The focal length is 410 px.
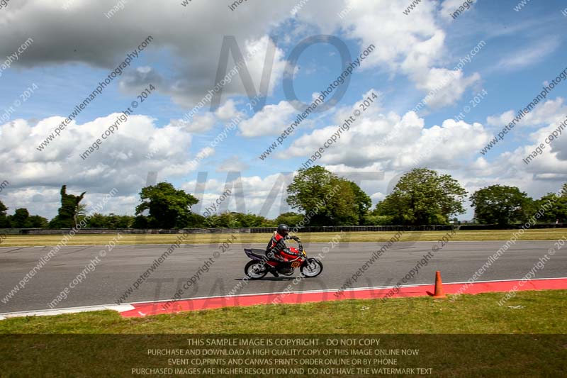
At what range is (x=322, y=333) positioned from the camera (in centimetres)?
623

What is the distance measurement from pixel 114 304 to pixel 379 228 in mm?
50932

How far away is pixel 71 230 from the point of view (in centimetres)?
5084

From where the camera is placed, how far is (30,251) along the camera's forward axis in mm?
24266

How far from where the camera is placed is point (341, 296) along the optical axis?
9.28 m

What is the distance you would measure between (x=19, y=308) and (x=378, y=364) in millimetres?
7630

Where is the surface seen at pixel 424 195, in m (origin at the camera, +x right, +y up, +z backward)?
(23.63, -1.07, -68.50)

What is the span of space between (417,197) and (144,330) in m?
66.7

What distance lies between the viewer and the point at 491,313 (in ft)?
24.2

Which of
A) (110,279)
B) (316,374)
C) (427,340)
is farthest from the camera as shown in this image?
(110,279)

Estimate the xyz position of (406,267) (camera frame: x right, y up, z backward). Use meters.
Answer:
(4.28, -2.71, -14.20)

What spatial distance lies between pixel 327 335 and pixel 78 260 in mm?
15660

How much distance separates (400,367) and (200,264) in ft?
39.5

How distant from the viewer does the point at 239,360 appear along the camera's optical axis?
5199mm

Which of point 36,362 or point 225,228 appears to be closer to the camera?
point 36,362

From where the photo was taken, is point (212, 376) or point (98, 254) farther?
point (98, 254)

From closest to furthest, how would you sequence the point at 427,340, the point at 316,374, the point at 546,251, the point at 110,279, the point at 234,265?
the point at 316,374 → the point at 427,340 → the point at 110,279 → the point at 234,265 → the point at 546,251

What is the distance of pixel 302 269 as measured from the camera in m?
12.2

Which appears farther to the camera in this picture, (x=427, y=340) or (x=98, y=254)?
(x=98, y=254)

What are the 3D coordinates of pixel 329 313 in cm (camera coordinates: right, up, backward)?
(83, -228, -745)

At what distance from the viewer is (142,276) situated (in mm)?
12719

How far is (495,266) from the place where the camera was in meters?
13.9

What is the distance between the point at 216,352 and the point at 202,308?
2.93 meters
